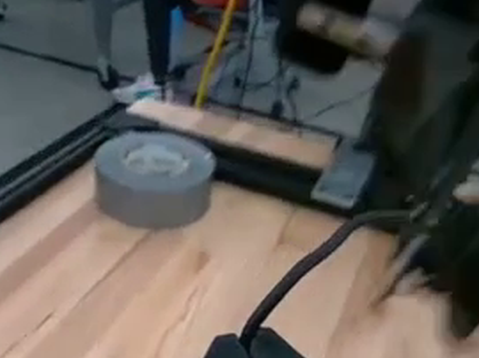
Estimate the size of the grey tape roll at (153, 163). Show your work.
Actual span ≈ 12.6 cm
Opposite edges: (96, 180), (212, 180)
Apparent span = 212 - 96 = 116 px
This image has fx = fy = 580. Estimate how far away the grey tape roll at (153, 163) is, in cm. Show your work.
Depth = focal length × actual span / apparent span = 580 × 12.6 / 116 = 63.0 cm
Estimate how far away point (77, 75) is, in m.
2.86
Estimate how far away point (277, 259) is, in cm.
60.6
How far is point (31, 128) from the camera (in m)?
2.38
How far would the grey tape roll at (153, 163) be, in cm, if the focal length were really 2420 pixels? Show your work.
Depth = focal length × actual span / apparent span = 2420 × 12.6 / 116 = 262.9 cm
